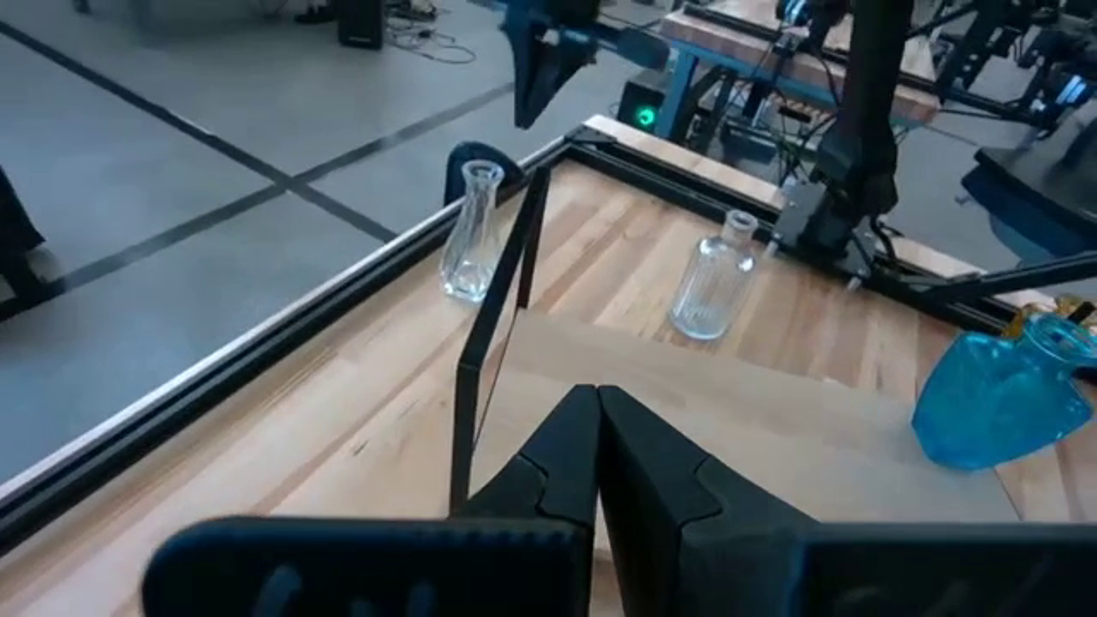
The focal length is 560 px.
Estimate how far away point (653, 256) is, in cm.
66.6
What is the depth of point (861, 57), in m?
0.55
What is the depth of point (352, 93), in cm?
284.2
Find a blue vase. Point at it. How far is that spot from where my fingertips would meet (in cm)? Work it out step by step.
Where the fingertips would meet: pixel (603, 410), depth: about 11.0 cm
Blue vase: pixel (1003, 403), depth: about 38.3 cm
Forward = object depth - fingertip depth = 38.3 - 11.0 = 27.3 cm
Right of the fingertips: about 30.5 cm
Down from the fingertips: about 4.4 cm
Distance = sqrt(forward^2 + right^2 + down^2) = sqrt(27.3^2 + 30.5^2 + 4.4^2) = 41.2 cm
